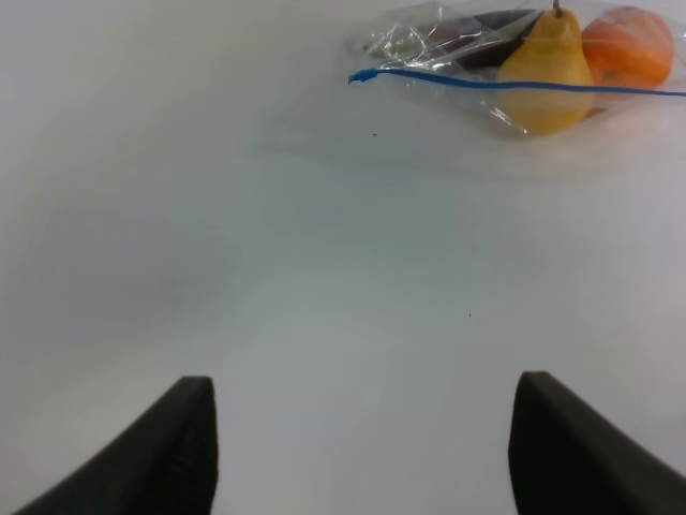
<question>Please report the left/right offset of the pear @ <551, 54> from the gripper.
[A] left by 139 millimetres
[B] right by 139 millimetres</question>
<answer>[B]</answer>
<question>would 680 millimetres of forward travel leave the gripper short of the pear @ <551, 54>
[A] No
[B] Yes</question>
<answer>[A]</answer>
